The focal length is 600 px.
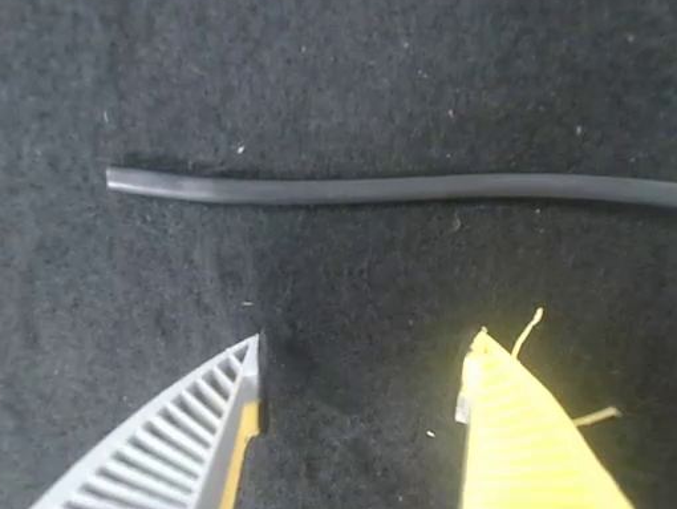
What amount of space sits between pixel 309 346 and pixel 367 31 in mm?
64

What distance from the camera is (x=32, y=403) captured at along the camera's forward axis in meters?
0.127

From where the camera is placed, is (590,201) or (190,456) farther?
(590,201)

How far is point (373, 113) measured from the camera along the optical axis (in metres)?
0.121

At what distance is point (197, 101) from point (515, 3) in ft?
0.211

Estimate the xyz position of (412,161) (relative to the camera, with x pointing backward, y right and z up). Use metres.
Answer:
(-0.123, 0.015, 0.019)

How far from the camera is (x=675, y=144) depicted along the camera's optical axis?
0.124m

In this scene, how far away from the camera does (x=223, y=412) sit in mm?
99

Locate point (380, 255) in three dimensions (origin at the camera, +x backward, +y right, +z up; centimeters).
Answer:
(-12.6, 0.9, 0.0)

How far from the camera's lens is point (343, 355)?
12.9cm

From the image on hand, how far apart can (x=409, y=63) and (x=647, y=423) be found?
93 mm

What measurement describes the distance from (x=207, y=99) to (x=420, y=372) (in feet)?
0.235

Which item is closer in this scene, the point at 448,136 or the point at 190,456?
the point at 190,456

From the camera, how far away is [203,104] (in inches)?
4.70

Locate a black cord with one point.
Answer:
(446, 190)

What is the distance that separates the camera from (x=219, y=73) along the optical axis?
0.119 meters

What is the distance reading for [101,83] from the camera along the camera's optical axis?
0.118 meters

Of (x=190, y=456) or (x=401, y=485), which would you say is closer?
(x=190, y=456)
